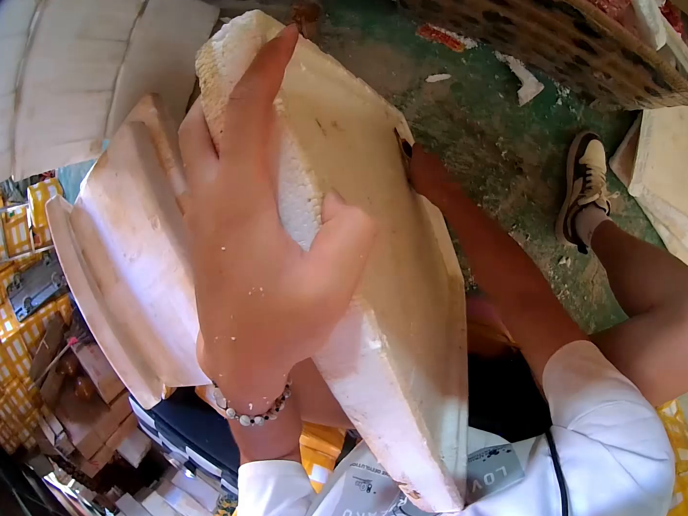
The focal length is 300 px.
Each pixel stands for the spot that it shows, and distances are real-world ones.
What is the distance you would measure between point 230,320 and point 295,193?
6.6cm

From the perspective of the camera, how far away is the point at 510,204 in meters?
0.628

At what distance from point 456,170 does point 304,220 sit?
0.603m

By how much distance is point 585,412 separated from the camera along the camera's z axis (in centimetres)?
18.0

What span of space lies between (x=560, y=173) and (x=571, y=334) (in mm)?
483

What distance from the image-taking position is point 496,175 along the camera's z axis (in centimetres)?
61.5

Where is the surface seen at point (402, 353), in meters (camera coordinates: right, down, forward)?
(0.055, 0.092, 0.271)

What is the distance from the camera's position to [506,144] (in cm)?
58.2

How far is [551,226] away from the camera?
1.986 ft

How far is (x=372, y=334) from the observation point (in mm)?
149

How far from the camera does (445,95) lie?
0.584 metres

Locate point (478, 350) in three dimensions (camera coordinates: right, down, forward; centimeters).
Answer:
(27.7, 19.6, 55.8)

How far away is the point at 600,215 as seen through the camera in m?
0.441

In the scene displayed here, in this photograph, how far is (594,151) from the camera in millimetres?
450

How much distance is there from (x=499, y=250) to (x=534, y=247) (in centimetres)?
36.6

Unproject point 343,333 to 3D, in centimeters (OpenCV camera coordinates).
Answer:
(-0.1, 4.0, 15.4)
